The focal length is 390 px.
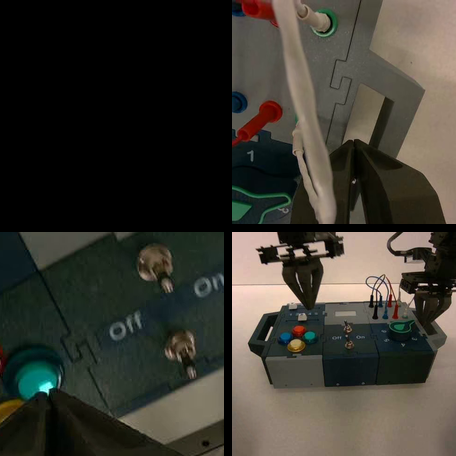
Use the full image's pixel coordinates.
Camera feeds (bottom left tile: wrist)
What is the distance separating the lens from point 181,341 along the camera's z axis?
21.8 cm

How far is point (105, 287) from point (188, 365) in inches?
2.84

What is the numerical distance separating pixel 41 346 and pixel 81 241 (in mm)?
55

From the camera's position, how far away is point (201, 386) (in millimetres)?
363

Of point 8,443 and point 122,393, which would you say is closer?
point 8,443

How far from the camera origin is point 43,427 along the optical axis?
0.338 ft

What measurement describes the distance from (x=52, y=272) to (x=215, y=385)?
0.24 metres

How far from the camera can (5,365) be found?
0.19 meters

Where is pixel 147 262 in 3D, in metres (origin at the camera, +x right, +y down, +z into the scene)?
(0.015, -0.038, 0.187)

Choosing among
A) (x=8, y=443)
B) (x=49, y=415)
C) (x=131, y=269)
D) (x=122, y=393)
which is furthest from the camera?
(x=122, y=393)

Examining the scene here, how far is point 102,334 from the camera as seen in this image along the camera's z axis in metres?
0.20

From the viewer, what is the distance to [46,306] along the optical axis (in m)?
0.18

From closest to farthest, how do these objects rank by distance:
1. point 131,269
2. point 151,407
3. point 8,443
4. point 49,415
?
point 8,443, point 49,415, point 131,269, point 151,407

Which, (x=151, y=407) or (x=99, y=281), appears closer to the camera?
(x=99, y=281)

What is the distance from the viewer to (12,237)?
0.16 m

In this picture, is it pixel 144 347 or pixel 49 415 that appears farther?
pixel 144 347

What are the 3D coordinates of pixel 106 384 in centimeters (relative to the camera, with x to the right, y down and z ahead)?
(-0.4, 2.2, 21.9)

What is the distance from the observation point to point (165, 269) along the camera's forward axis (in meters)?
0.19

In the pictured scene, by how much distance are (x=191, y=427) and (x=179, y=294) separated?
8.76 inches

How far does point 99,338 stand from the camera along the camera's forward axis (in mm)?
201

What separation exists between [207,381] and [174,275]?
0.18 meters

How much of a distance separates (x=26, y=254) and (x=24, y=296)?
0.79 inches

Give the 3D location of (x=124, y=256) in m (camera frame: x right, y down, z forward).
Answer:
(0.005, -0.040, 0.183)
